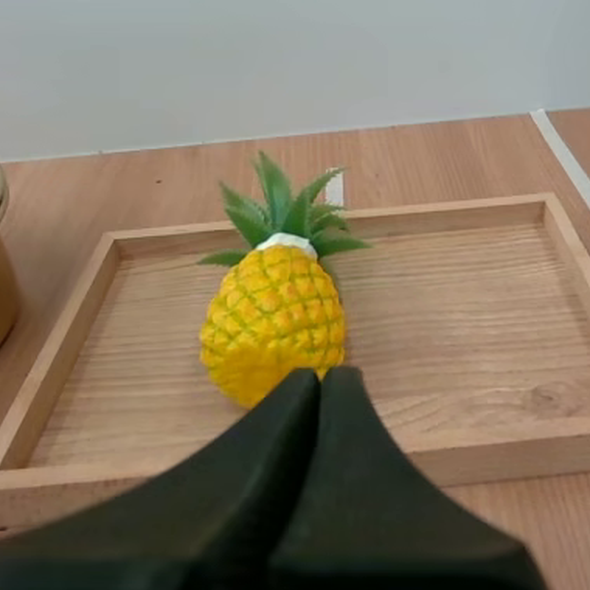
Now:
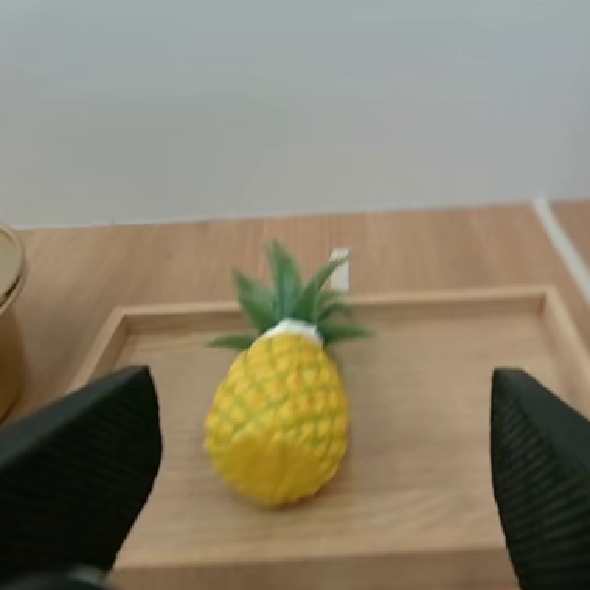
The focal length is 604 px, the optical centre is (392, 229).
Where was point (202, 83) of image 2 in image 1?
out of view
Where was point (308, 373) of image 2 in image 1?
[301, 282]
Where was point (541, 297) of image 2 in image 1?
[541, 206]
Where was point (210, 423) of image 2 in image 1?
[204, 336]
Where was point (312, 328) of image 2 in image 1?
[305, 241]
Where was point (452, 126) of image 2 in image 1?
[445, 34]
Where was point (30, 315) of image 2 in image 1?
[21, 247]
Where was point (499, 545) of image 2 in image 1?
[501, 442]
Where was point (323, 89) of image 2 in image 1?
out of view
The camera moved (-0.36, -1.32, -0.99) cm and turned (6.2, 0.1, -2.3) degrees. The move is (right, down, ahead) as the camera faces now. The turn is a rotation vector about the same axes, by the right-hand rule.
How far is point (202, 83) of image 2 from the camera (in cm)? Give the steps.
Match in image 1: out of view, so can't triangulate
Depth by eye ≈ 43.4 cm
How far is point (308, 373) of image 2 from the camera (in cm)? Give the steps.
Match in image 1: (301, 282)
Lens distortion: small
With the camera's turn undone = (301, 282) rotated by (-6.2, -0.1, 2.3) degrees = (295, 345)
Shift in y = 345 - 373 = -28 px
Pixels from centre = 345 - 229 = 116 px
Depth = (focal length · move down - pixels from centre · move ahead) / shift = (604 · (-1.32) - 116 · (-0.99)) / (-28) = (-797.28 - (-114.84)) / (-28) = -682.44 / (-28) = 24.4 cm
